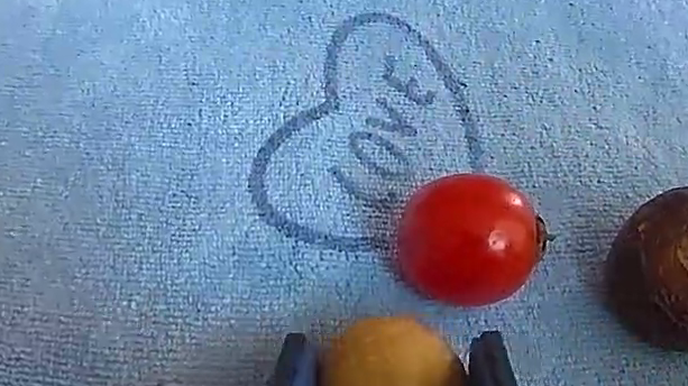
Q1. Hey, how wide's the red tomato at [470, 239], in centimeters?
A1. Probably around 2.9 centimeters.

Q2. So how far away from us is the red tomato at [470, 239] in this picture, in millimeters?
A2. Around 135 millimeters.

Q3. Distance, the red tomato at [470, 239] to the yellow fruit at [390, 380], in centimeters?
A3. Roughly 3.4 centimeters.

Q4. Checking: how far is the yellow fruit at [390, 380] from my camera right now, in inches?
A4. 4.5 inches or so.

